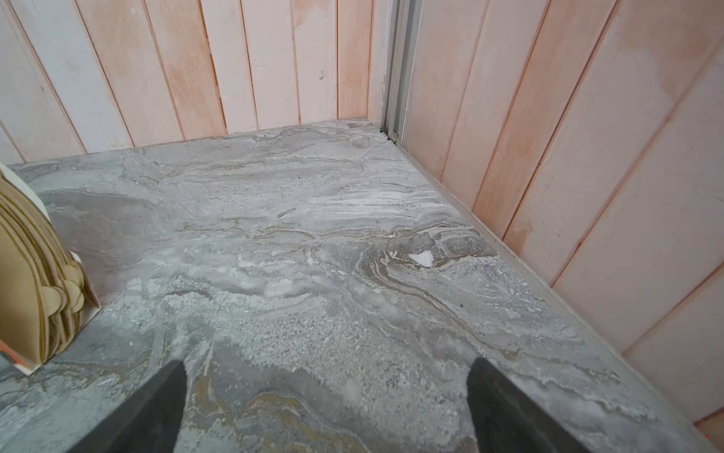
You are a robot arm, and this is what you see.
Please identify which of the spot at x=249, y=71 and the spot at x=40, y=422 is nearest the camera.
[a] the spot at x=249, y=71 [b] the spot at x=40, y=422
b
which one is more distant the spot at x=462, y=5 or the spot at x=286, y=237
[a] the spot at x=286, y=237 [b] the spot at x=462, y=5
b
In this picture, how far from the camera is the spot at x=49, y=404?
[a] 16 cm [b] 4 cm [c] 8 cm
a
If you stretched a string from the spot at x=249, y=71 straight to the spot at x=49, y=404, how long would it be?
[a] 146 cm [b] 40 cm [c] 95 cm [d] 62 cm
b
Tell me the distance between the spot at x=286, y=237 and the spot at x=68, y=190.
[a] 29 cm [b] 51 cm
a
